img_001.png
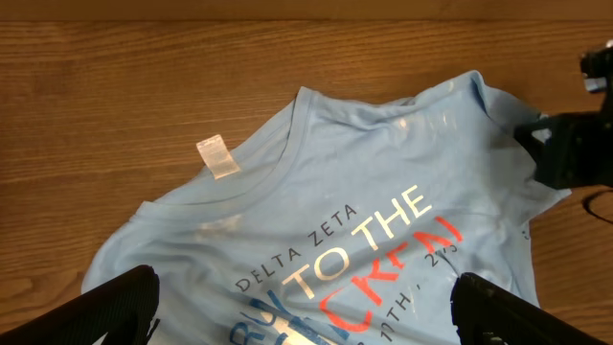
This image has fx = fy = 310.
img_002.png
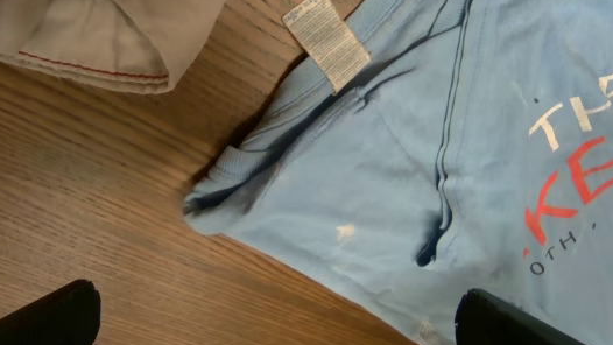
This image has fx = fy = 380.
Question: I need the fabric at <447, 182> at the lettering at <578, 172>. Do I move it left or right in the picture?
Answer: right

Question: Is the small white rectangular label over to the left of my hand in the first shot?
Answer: yes

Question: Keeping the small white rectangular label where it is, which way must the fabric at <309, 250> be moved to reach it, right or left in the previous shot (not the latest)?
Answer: left

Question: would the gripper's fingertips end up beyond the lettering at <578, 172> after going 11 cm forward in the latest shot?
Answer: no

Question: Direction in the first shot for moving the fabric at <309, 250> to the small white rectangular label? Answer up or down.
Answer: up

